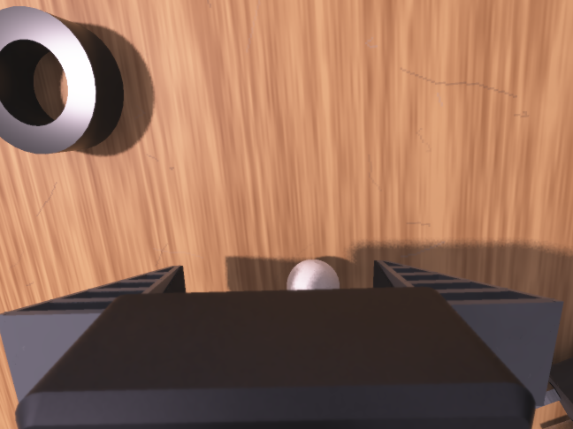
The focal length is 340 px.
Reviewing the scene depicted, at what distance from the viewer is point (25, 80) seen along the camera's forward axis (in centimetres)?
14.2

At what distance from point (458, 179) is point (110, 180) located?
0.15 m

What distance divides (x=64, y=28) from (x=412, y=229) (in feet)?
0.51

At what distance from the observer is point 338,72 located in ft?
0.43

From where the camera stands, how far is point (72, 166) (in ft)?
0.51

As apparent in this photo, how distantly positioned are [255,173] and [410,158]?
6.4 cm

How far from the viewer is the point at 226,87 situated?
138mm

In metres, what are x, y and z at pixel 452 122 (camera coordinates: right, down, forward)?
(0.064, -0.036, 0.133)

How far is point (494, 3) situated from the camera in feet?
0.40

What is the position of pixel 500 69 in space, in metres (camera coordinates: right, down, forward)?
(0.079, -0.054, 0.126)

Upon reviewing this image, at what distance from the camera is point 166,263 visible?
0.16 m

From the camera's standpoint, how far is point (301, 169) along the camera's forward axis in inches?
5.67

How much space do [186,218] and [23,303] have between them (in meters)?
0.11

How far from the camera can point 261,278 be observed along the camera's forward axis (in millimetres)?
160

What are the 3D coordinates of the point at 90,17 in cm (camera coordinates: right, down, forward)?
(-8.1, -8.2, 13.6)

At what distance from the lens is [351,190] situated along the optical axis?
5.68 inches

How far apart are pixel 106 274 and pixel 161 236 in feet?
0.13
